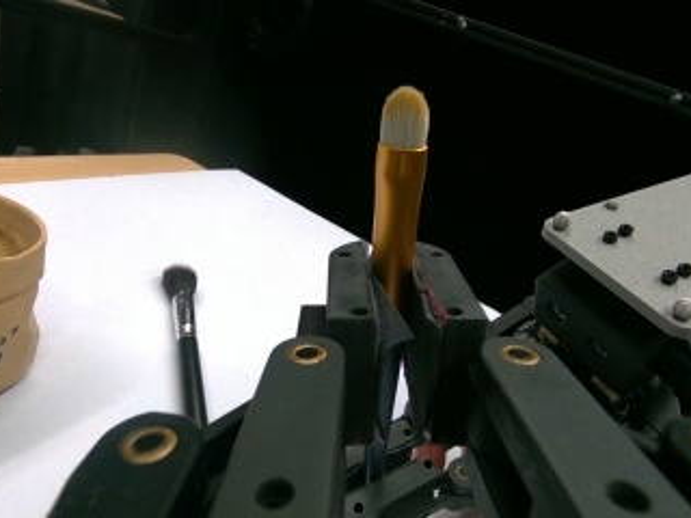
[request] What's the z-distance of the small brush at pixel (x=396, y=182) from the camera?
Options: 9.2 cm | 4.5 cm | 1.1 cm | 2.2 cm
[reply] 9.2 cm
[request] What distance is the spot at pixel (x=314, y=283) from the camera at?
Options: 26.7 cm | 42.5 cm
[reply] 42.5 cm
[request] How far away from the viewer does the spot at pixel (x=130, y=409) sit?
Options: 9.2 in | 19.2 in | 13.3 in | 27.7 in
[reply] 9.2 in
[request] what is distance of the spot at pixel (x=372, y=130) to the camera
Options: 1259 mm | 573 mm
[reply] 1259 mm
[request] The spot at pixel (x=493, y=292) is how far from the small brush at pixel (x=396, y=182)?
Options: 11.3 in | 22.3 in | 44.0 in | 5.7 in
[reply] 44.0 in
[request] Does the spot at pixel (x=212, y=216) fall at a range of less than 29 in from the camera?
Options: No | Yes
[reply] Yes
